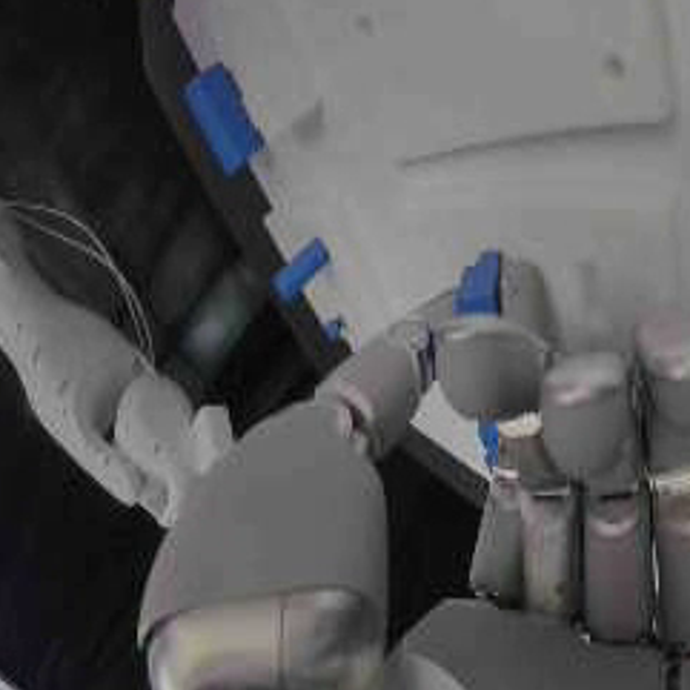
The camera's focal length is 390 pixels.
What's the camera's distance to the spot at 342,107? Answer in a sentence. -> It's 17 centimetres away.
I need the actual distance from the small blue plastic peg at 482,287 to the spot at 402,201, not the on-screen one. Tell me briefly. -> Somewhere around 7 centimetres.
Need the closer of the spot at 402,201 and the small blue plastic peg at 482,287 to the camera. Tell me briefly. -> the small blue plastic peg at 482,287
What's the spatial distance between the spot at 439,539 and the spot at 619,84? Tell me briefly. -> approx 76 centimetres
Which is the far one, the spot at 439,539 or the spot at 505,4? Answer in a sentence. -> The more distant is the spot at 439,539.
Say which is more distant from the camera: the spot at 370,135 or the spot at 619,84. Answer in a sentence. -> The spot at 370,135 is farther.
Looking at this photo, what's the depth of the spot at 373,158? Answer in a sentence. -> The spot at 373,158 sits about 17 centimetres away.
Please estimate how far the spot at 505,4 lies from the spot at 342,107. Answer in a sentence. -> I'd say 10 centimetres.
